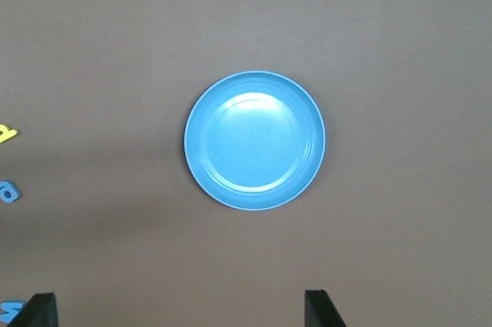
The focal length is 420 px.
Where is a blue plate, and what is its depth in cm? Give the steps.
Pixel: (255, 134)
Endpoints: (184, 140), (324, 140)
Size in the image = 324 - 184 = 140 px
Physical size ≈ 19.6 cm
Depth = focal length * physical size / size in the image = 420 * 19.6 / 140 = 58.8 cm
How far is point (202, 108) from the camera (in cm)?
58.6
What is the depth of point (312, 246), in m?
0.630
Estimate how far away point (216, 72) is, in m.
0.595
